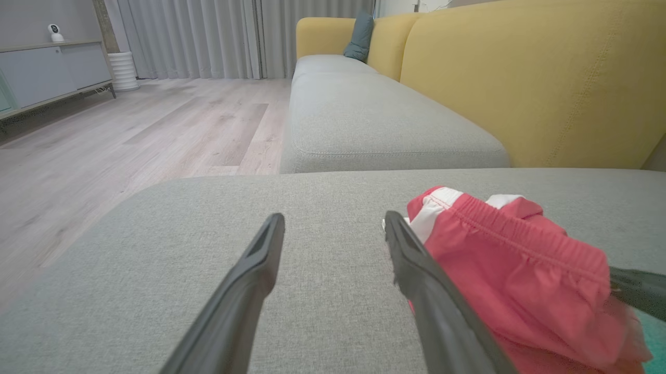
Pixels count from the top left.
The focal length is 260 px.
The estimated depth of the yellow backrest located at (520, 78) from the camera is 63 cm.
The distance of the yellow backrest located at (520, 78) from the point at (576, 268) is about 71 cm.
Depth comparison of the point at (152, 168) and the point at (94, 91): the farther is the point at (94, 91).
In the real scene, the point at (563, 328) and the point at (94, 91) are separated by 356 cm, point to point.
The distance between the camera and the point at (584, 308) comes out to 12 cm.
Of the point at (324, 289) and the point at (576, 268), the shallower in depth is the point at (576, 268).
